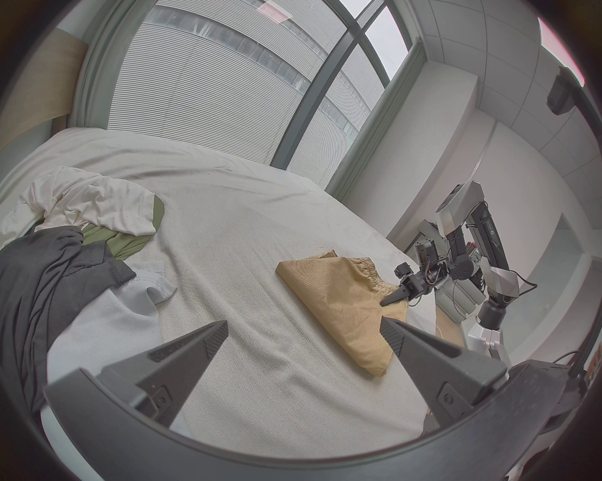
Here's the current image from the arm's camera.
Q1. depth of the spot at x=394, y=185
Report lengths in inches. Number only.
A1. 69

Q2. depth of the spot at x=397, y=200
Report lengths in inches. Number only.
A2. 69

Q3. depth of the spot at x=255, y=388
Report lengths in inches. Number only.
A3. 5

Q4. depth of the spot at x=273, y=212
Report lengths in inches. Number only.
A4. 20

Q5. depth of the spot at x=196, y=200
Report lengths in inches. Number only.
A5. 14

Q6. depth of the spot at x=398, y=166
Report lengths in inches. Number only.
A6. 66

